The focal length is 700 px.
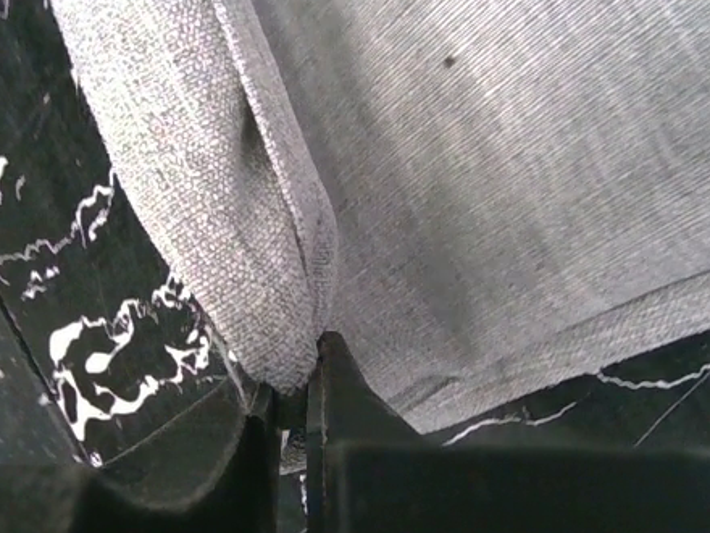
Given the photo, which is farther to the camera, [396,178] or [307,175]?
[396,178]

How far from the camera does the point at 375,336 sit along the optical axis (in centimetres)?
17.1

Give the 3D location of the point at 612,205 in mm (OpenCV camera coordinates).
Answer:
(50, -12, 138)

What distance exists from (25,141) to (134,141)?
13.4cm

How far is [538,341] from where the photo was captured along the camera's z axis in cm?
15.4

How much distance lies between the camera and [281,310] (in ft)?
0.41

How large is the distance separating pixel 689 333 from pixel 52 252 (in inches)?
8.11

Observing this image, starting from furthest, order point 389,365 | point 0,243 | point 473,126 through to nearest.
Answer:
point 0,243 > point 389,365 > point 473,126

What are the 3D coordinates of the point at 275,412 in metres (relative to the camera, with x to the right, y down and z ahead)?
(-0.012, 0.023, 0.109)

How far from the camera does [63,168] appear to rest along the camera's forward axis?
0.23m

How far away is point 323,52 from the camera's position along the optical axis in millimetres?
163

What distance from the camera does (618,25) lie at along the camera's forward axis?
0.13 metres

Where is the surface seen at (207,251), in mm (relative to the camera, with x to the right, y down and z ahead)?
(-27, -3, 125)

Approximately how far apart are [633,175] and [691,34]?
27mm

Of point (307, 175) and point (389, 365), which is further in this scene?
point (389, 365)

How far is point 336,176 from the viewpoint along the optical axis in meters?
0.17

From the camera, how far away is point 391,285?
16.7 centimetres

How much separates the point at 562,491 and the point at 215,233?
99 mm

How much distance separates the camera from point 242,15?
13.5 centimetres

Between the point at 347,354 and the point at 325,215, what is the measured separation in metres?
0.03

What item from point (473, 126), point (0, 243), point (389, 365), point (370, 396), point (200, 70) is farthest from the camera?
point (0, 243)

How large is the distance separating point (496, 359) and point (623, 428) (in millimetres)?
31
